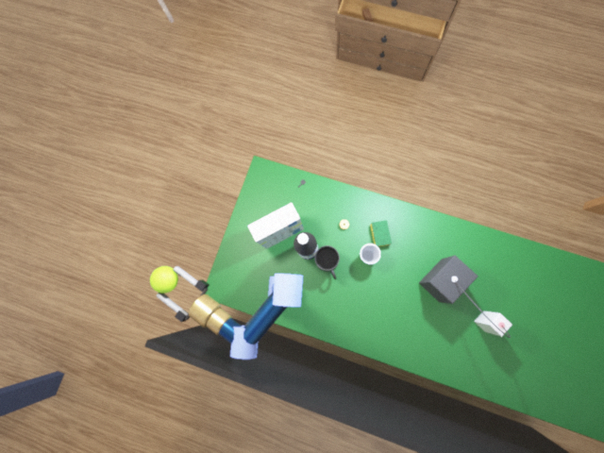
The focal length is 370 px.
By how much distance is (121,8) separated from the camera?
92.70 inches

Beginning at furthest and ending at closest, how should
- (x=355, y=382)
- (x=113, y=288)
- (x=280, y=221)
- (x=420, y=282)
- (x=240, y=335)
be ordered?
(x=113, y=288), (x=355, y=382), (x=420, y=282), (x=280, y=221), (x=240, y=335)

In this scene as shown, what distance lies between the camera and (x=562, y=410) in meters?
1.23

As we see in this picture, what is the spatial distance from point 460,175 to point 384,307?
42.18 inches

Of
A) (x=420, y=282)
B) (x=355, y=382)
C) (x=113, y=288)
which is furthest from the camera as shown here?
(x=113, y=288)

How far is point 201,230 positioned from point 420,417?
1417 millimetres

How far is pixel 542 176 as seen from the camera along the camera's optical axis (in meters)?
1.99

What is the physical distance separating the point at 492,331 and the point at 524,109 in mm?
1459

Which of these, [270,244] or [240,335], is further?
[270,244]

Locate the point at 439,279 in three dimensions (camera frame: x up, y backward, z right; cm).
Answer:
(-17.2, -118.5, 44.4)

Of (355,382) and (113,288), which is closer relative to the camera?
(355,382)

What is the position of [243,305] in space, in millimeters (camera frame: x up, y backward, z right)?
(-293, -1361, -219)

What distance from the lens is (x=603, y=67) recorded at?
2.07 meters

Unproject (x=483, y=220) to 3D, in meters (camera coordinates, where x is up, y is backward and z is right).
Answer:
(0.033, -1.973, 0.978)

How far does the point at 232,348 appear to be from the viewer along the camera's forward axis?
38.47 inches

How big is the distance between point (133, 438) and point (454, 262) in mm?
1831

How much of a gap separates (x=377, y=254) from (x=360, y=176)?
2.782ft

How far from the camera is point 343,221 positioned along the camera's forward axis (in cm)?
137.1

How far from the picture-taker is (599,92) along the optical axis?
6.724 ft

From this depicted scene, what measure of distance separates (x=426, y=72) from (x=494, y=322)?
145.5 cm

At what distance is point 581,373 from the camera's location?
1.25m

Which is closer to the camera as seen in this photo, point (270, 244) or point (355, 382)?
point (270, 244)

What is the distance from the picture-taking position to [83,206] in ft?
7.03
